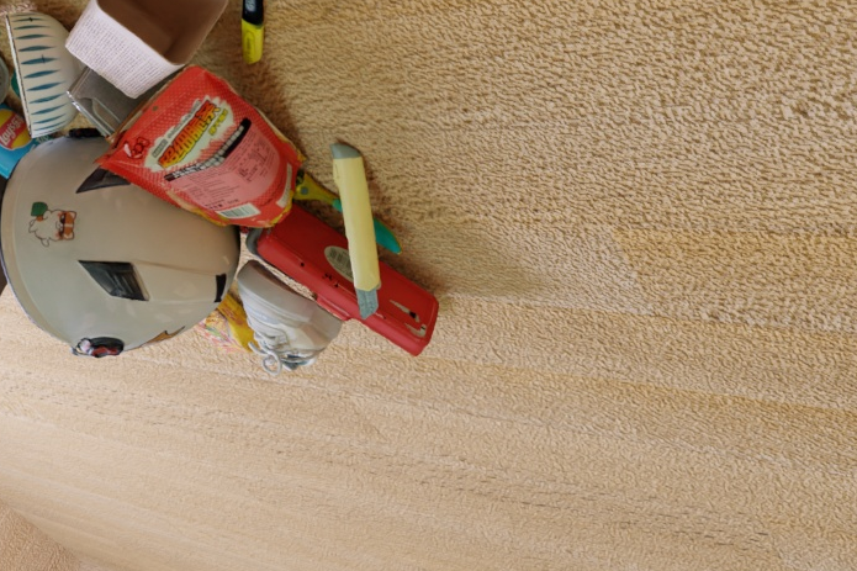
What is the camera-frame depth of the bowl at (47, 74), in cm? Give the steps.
Edges: (35, 11), (60, 133)
Actual size across the line of sight ≈ 11.8 cm
Size in the image = √((60 - 35)² + (133 - 11)²) = 125 px
Focal length ≈ 1130 px
Distance = focal length × actual size / size in the image = 1130 × 11.8 / 125 = 106.7 cm
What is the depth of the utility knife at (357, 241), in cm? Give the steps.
Edges: (342, 141), (373, 314)
Actual size across the line of sight ≈ 16.3 cm
Size in the image = √((373 - 342)² + (314 - 141)²) = 176 px
Distance = focal length × actual size / size in the image = 1130 × 16.3 / 176 = 104.7 cm
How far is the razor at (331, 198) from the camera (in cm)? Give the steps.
Edges: (294, 187), (400, 246)
Actual size across the line of sight ≈ 11.7 cm
Size in the image = √((400 - 294)² + (246 - 187)²) = 121 px
Distance = focal length × actual size / size in the image = 1130 × 11.7 / 121 = 109.3 cm
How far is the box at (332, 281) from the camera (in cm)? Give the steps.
Edges: (253, 231), (426, 346)
Actual size across the line of sight ≈ 21.0 cm
Size in the image = √((426 - 253)² + (346 - 231)²) = 208 px
Distance = focal length × actual size / size in the image = 1130 × 21.0 / 208 = 114.1 cm
